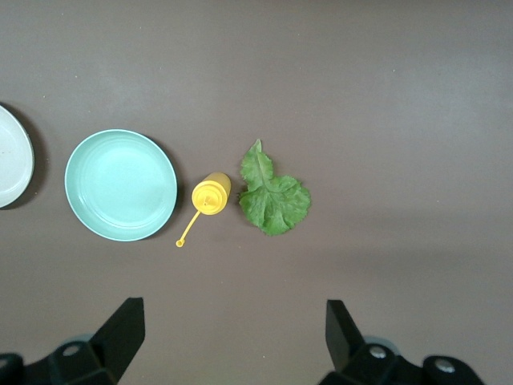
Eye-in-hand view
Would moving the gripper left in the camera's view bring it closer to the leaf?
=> No.
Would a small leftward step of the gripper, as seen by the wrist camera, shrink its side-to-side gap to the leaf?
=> No.
